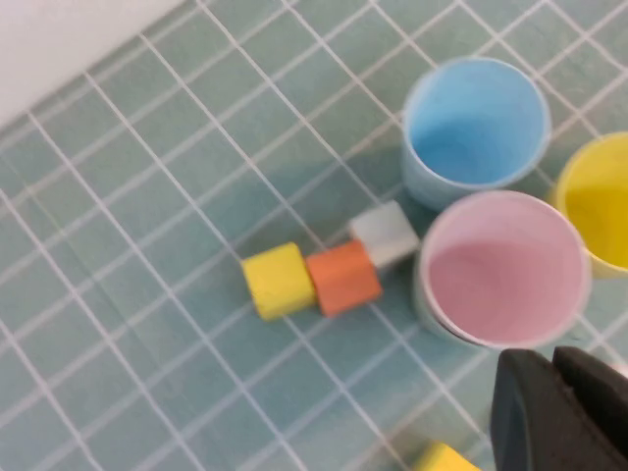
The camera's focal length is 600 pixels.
For the pink cup at pixel (502, 275) to get to the yellow block at pixel (276, 274), it must be dragged across the image to the left.
To be in the horizontal centre of the wrist-camera image, the light blue cup at pixel (476, 117) would need to be nudged to the left.
The yellow block at pixel (276, 274) is placed, relative to the small white block at pixel (383, 228), to the left in this shot.
The way the light blue cup at pixel (476, 117) must go, vertically in the frame, to land at the small white block at pixel (383, 228) is down.
